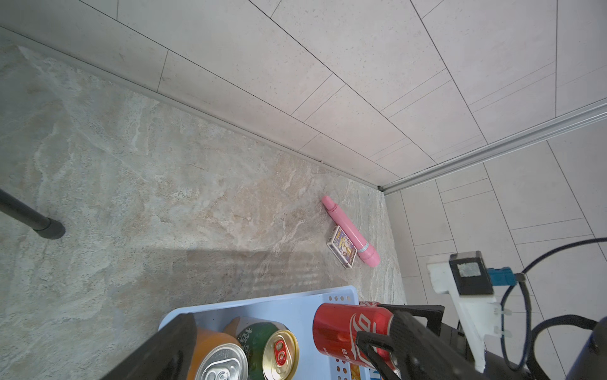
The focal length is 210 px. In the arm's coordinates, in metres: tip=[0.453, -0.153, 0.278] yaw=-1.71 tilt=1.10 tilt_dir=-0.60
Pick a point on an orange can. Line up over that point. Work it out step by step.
Orange can: at (218, 358)
Spot straight below the gripper: (161, 314)
Error right in the image: about 0.033 m
Error up in the image: about -0.035 m
Image right, in the arm's axes = (cos(yaw), sin(yaw)) = (cos(-1.71), sin(-1.71)) = (-0.139, -0.990)
Image up, in the arm's axes = (-sin(yaw), cos(yaw)) = (0.990, -0.139)
Move = error right * image right + error up * image up = 0.033 * (-0.139, -0.990) + (-0.035) * (0.990, -0.139) = (-0.039, -0.028) m
New position = tip + move = (0.453, -0.153) + (-0.039, -0.028) = (0.414, -0.181) m
Distance to move = sqrt((-0.039)^2 + (-0.028)^2) = 0.048 m
Lined up already (within 0.02 m)? 0.048 >= 0.02, so no
